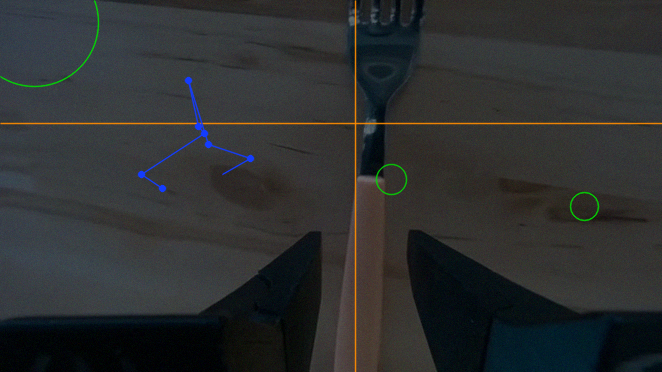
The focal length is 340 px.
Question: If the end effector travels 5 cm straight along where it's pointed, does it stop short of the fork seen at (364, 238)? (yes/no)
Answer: No

